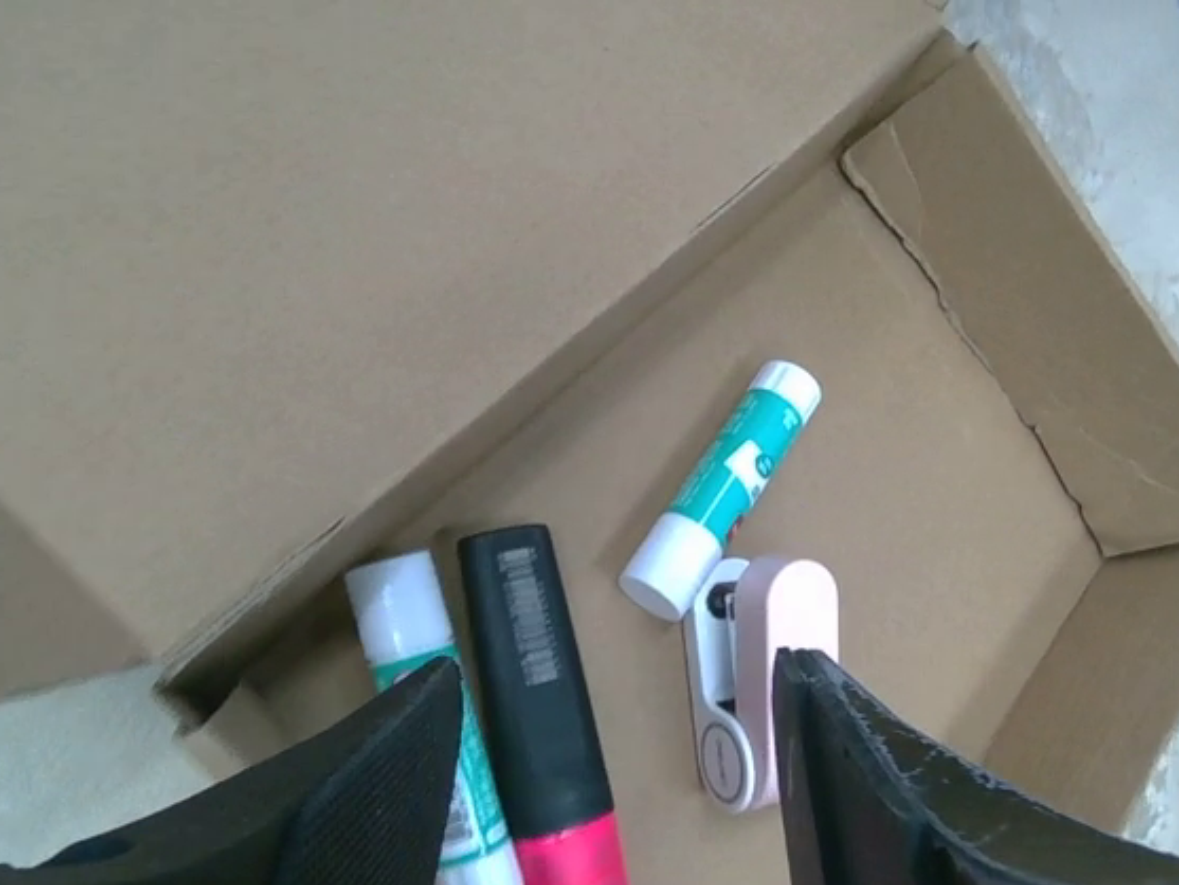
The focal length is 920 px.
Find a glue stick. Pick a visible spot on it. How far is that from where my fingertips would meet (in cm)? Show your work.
Where the fingertips would meet: at (631, 663), depth: about 14.8 cm
Glue stick: at (680, 551), depth: about 23.9 cm
Forward = object depth - fingertip depth = 23.9 - 14.8 = 9.1 cm
Right of the fingertips: about 0.8 cm
Down from the fingertips: about -1.4 cm
Distance = sqrt(forward^2 + right^2 + down^2) = sqrt(9.1^2 + 0.8^2 + (-1.4)^2) = 9.2 cm
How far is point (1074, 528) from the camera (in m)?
0.337
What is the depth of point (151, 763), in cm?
19.3
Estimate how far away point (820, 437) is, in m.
0.288
